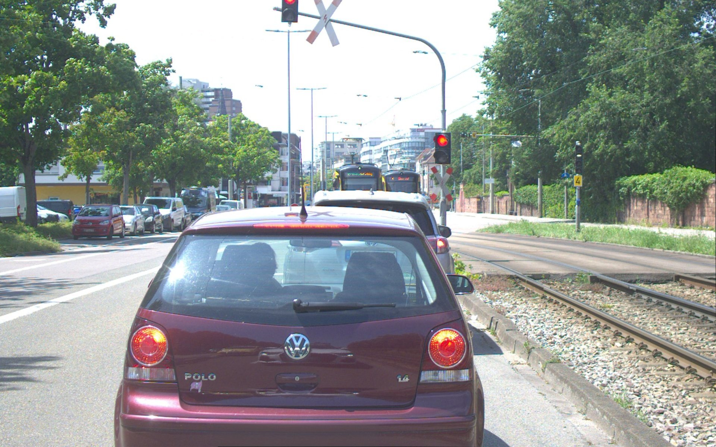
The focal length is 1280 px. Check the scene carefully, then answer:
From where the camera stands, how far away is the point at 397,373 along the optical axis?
525 cm

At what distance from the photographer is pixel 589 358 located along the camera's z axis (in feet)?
41.0

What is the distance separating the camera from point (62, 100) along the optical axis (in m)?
47.4

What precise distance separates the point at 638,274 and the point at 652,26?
53.9 m

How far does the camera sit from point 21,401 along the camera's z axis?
9608mm

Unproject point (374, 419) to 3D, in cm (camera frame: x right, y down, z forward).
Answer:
(8, 81, 516)

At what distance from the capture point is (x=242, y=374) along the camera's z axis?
17.1ft

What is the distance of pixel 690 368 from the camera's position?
38.7 ft

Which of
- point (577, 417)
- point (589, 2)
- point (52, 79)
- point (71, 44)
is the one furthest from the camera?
point (589, 2)

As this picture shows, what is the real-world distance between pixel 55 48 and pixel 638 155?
3242 cm

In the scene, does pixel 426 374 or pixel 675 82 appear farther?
pixel 675 82

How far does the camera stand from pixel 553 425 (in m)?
8.89

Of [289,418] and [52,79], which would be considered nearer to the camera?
[289,418]

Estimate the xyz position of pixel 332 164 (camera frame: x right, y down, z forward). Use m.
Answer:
(-1.26, -2.89, 68.46)

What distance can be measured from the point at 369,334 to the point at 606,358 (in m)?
7.76

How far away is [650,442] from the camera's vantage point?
770cm

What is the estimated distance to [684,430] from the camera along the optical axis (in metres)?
8.63

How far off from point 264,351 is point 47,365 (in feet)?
22.6

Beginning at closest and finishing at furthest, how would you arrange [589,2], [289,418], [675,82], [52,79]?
[289,418] < [52,79] < [675,82] < [589,2]

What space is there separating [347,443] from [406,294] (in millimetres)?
738

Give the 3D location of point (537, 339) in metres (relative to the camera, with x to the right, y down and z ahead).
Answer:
(1.80, 1.19, 12.64)

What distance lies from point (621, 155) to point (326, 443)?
213 feet
